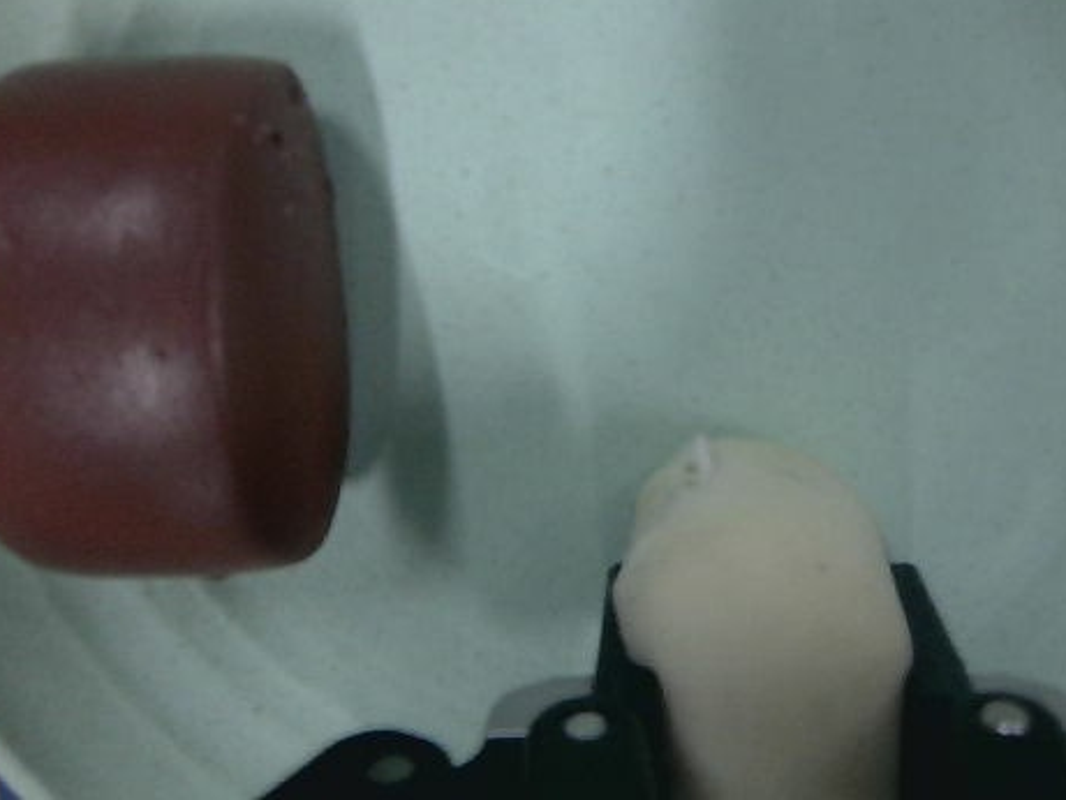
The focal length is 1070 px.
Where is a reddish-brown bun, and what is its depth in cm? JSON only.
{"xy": [144, 317], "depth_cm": 10.8}
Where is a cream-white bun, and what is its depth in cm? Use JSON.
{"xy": [754, 604], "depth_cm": 11.9}
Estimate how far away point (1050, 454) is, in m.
0.151
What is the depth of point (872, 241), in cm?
14.6
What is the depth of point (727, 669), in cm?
11.7
